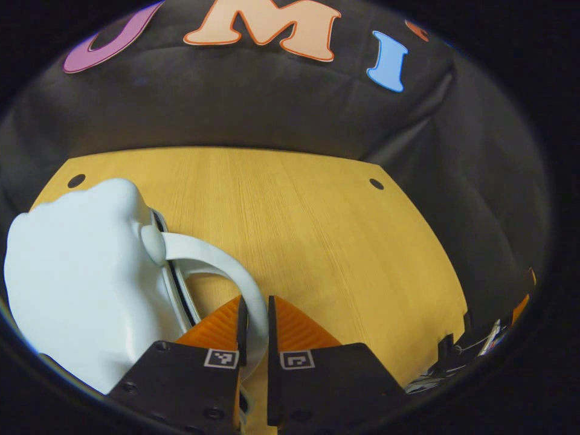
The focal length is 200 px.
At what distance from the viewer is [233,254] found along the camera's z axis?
25.5 centimetres

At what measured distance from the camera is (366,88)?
0.374m

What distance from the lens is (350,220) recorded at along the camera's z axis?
0.380 meters

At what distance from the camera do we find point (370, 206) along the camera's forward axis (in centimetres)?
43.7

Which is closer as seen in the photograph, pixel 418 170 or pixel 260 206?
pixel 260 206

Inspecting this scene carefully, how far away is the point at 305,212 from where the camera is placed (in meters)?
0.355

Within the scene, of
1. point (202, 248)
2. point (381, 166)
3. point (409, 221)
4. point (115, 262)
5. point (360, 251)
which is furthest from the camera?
point (381, 166)

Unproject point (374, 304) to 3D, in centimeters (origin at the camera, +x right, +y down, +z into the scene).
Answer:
(14.0, 15.3, 26.0)

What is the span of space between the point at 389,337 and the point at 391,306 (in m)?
0.062

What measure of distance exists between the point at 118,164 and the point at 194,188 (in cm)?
23.4

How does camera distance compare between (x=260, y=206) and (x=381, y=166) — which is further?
(x=381, y=166)

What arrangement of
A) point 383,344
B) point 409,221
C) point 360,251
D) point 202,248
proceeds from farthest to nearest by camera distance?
point 409,221, point 360,251, point 383,344, point 202,248

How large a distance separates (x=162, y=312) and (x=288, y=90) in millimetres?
477

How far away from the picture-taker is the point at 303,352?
6.9 cm

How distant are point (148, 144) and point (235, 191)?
0.279 metres

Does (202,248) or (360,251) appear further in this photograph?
(360,251)

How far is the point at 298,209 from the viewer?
0.357 metres

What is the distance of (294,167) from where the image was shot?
45.5 centimetres

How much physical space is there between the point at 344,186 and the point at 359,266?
0.236 metres

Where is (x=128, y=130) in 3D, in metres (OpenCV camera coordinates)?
(-0.363, -0.239, 0.289)

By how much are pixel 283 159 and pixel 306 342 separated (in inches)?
17.78

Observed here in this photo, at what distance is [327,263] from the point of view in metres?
0.290

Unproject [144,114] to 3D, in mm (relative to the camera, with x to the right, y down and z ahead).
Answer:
(-308, -266, 276)
